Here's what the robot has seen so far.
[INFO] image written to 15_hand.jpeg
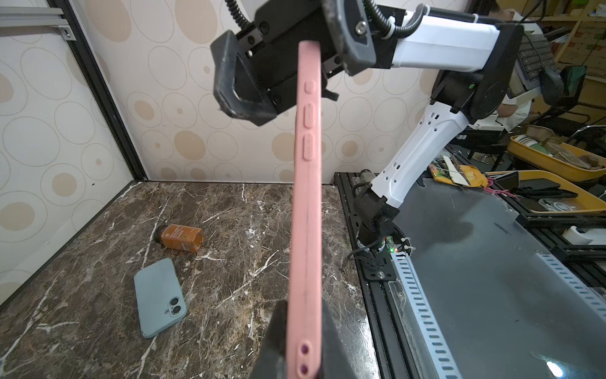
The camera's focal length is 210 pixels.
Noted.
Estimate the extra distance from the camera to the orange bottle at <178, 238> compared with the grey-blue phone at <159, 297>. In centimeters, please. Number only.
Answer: 7.2
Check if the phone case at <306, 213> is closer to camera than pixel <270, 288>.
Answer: yes
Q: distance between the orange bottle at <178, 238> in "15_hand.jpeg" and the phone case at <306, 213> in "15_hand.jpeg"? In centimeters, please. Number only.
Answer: 51.4
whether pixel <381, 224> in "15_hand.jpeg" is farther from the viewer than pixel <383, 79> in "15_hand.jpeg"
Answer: no
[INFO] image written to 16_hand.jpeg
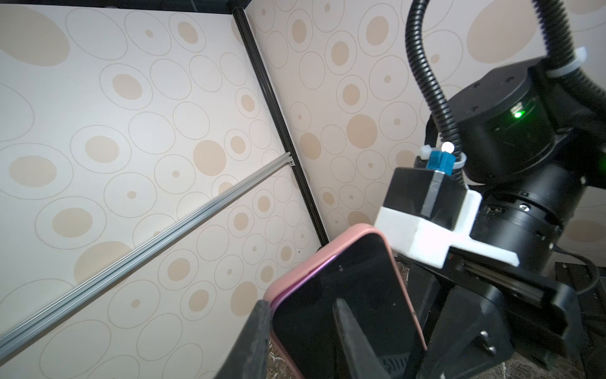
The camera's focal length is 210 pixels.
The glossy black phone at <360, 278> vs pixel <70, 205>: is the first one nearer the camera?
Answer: yes
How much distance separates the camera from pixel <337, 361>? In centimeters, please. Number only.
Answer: 8.3
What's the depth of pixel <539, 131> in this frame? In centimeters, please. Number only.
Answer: 14.2
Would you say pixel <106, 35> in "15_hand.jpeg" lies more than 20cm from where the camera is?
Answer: yes
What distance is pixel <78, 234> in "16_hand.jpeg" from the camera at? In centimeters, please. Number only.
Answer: 46.1
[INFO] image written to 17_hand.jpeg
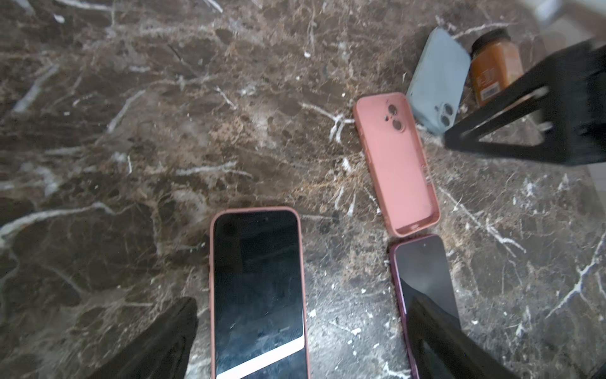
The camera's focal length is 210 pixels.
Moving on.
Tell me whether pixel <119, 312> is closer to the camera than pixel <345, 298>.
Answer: yes
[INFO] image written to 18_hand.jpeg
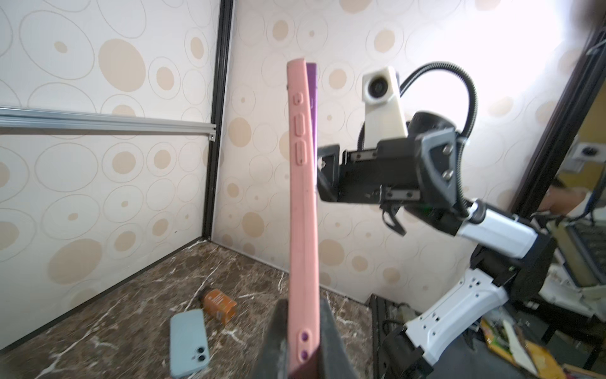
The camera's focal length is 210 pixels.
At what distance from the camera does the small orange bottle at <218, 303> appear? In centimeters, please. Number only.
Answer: 55.7
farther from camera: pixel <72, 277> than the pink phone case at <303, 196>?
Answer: yes
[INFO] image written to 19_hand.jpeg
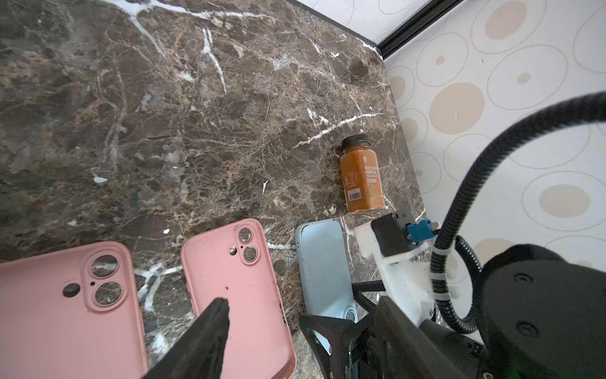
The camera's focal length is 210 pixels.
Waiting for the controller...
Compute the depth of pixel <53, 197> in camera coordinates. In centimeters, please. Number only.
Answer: 13.9
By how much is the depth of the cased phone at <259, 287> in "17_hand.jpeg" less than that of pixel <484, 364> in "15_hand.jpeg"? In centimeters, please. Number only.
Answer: 18.5
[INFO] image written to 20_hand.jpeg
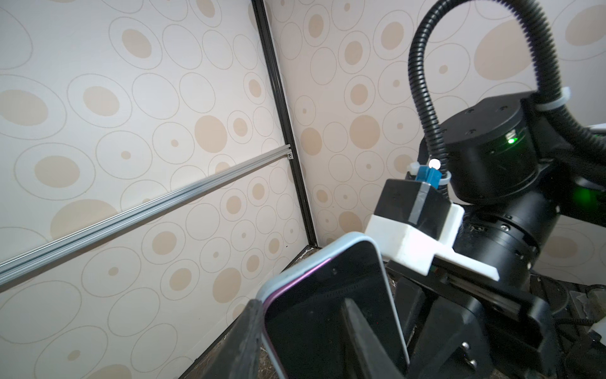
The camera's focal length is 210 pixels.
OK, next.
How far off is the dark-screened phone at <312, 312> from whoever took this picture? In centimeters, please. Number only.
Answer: 10.6
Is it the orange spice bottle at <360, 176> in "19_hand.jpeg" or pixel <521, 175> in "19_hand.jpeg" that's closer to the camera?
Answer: orange spice bottle at <360, 176> in "19_hand.jpeg"
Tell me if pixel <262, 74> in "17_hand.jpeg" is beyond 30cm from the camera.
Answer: no
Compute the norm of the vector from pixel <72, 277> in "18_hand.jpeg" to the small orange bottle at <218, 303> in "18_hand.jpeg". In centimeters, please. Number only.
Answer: 35.9
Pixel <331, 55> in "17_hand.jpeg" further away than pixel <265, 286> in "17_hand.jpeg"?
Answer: yes
